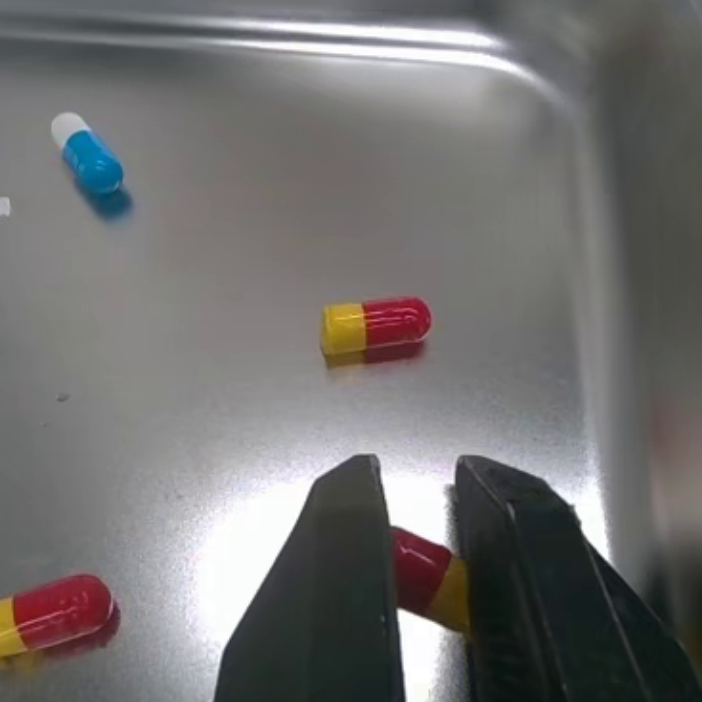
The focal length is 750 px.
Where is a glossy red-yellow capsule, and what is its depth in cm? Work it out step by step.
Pixel: (383, 322)
Edge pixels: (322, 331), (430, 319)
Span in pixels = sqrt((430 - 322)^2 + (331 - 319)^2) = 109 px
Physical span: about 1.7 cm
Distance from the camera = focal length * physical span / span in pixels = 750 * 1.7 / 109 = 11.7 cm
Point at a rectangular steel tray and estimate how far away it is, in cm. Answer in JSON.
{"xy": [540, 140], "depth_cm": 13.9}
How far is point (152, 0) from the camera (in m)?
0.154
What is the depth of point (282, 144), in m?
0.140
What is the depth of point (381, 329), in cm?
11.4
